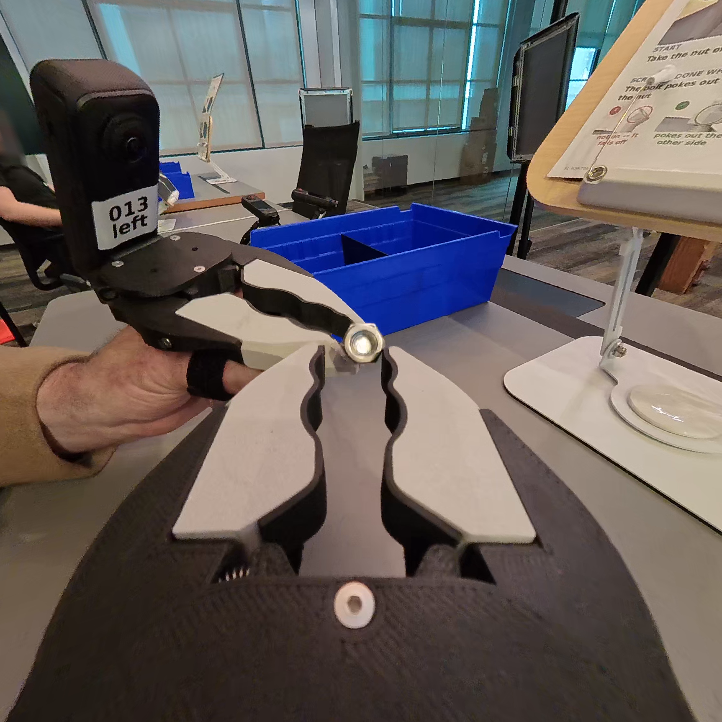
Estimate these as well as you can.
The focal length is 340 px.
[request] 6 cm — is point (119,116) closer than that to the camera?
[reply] no
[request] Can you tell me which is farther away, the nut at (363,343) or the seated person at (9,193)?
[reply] the seated person
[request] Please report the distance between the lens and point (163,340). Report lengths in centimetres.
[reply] 16.0 cm
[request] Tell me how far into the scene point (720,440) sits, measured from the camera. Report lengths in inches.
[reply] 10.0 in
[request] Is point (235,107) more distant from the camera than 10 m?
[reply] no
